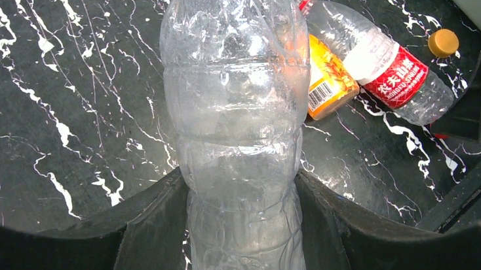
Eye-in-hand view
please estimate depth for the bottle at (x=234, y=46)
1: 3.7 cm 2: 6.0 cm 3: 9.9 cm 4: 2.3 cm
3

Ignore everything else; how wide is the orange-yellow cap?
1: 2.3 cm 2: 4.4 cm
2

